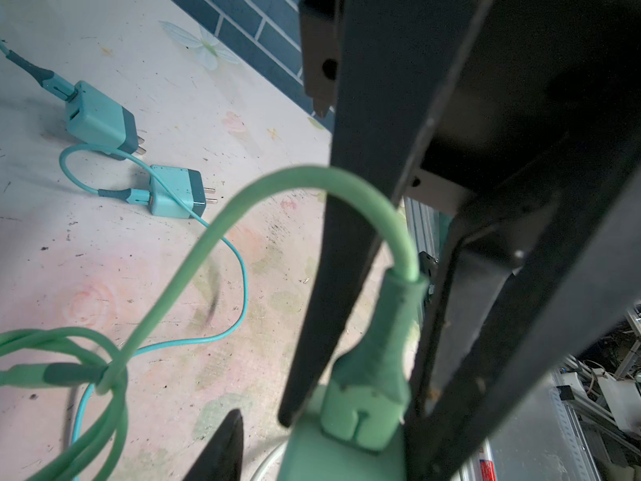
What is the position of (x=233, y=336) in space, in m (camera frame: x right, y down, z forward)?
(-0.082, 0.085, 0.241)

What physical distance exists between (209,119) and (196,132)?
0.119 ft

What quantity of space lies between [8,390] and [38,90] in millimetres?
237

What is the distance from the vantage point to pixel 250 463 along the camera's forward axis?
20.0 centimetres

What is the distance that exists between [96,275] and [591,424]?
1122mm

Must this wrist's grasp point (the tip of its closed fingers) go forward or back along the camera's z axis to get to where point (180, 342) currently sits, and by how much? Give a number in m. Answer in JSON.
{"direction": "forward", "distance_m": 0.119}

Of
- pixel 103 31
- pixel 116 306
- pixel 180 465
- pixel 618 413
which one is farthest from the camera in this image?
pixel 618 413

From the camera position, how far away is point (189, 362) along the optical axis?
20.8 centimetres

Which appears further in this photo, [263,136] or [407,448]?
[263,136]

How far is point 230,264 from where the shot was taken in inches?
10.75

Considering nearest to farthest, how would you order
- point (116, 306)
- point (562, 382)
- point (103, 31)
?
point (116, 306)
point (103, 31)
point (562, 382)

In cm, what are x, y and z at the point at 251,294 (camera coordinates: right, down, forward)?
(-7.3, 5.4, 27.2)

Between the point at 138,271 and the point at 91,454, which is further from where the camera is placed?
the point at 138,271

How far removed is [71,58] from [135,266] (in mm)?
220

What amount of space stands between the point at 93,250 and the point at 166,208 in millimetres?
64

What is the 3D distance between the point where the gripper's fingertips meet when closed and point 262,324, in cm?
18.4

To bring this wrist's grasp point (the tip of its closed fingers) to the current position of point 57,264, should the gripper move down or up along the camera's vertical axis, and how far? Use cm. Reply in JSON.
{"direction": "up", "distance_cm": 4.2}

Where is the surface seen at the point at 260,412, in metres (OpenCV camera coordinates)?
(-0.053, 0.142, 0.224)

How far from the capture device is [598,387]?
2.722 ft

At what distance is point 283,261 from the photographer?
320 mm

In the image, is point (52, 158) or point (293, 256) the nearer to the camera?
point (52, 158)

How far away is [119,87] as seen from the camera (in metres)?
0.29

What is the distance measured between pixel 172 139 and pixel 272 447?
31.0 centimetres

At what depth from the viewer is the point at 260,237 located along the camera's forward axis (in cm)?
31.5

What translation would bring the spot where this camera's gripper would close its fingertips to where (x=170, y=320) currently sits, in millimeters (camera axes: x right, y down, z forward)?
(-119, 5, 124)

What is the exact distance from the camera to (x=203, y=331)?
22.6 cm

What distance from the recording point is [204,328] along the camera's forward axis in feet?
0.75
